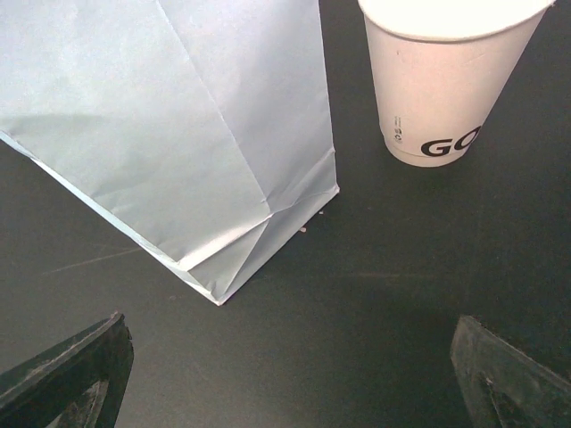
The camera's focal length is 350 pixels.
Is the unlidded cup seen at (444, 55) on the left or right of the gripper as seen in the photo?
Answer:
right
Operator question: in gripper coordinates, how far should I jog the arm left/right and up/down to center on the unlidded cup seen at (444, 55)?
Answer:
right by 6.8 cm; up by 6.8 cm
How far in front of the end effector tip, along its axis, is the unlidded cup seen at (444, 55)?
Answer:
around 10.0 cm
